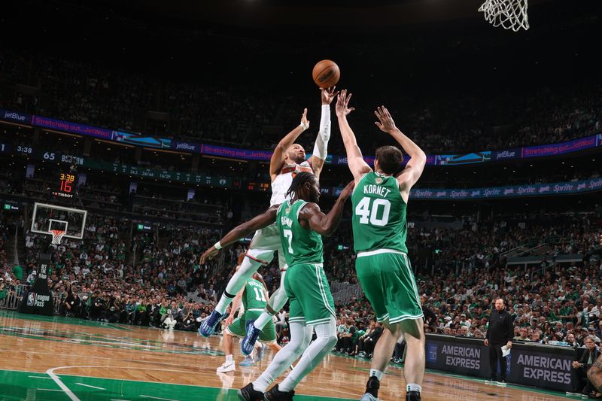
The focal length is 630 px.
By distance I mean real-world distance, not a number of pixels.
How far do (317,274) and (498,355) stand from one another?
380 inches

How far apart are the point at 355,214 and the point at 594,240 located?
25.5 metres

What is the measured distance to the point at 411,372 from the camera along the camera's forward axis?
5.27 metres

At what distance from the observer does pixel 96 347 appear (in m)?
10.6

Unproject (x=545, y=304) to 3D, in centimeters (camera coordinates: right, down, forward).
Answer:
(854, 363, 2211)

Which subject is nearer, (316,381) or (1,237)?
(316,381)

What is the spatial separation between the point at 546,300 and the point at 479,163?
16837mm

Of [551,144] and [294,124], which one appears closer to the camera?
[551,144]

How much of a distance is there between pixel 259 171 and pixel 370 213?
41964 mm

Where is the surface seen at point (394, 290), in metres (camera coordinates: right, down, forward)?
(0.82, 0.79, 5.56)

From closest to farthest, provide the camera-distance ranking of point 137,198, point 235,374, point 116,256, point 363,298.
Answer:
point 235,374 < point 363,298 < point 116,256 < point 137,198

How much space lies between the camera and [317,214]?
534 cm

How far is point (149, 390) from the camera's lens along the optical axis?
238 inches

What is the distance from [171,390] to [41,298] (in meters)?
19.8

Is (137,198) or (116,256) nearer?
(116,256)

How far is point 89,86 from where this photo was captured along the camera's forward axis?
152 feet

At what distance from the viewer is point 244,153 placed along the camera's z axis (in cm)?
4600

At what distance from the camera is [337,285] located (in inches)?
1422

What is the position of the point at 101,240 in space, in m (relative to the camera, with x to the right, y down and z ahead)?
(-12.35, 2.47, 39.06)

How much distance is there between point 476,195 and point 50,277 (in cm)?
2495

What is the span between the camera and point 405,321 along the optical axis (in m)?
5.49

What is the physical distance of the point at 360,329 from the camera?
21703 millimetres

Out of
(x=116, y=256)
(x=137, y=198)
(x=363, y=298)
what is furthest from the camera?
(x=137, y=198)
